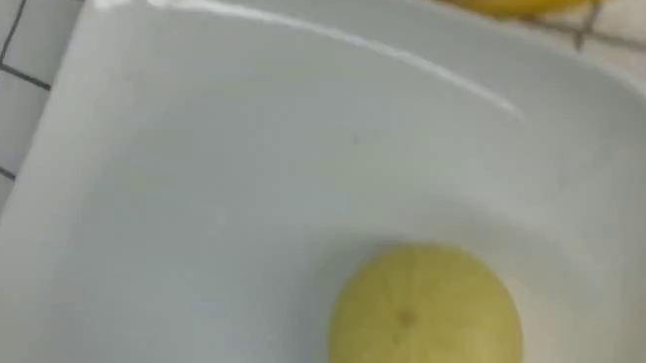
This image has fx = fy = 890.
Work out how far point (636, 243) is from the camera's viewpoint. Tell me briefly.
Depth: 24.3 centimetres.
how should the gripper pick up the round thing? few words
grip gently around its sides
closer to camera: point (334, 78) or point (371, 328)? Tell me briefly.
Point (371, 328), by the look of it.
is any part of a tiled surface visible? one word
yes
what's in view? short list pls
white dish, round yellowish-green item, tiled surface, yellow item at top edge
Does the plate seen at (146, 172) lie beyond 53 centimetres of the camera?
no
